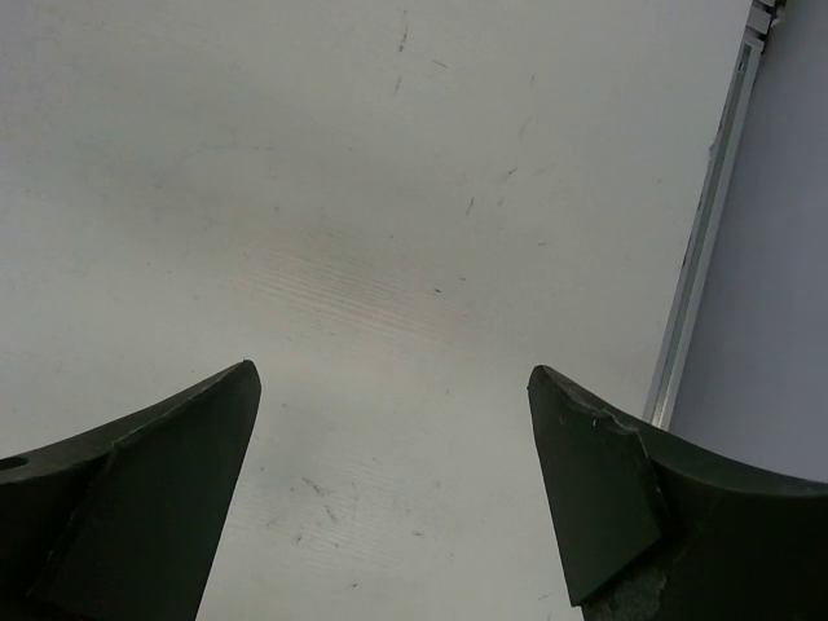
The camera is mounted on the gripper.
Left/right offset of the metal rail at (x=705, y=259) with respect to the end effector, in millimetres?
260 right
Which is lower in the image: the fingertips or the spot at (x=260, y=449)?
the spot at (x=260, y=449)
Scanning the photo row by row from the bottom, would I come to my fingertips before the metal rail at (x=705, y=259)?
yes
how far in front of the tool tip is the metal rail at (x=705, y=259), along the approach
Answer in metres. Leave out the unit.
0.239
